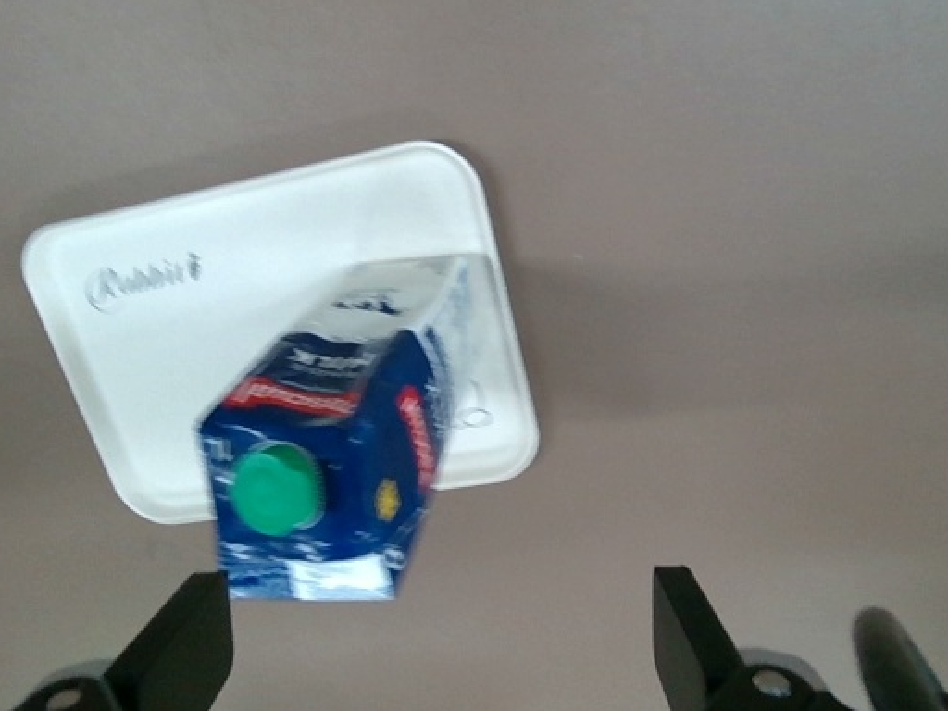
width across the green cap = 3.4 centimeters
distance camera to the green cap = 25.1 centimeters
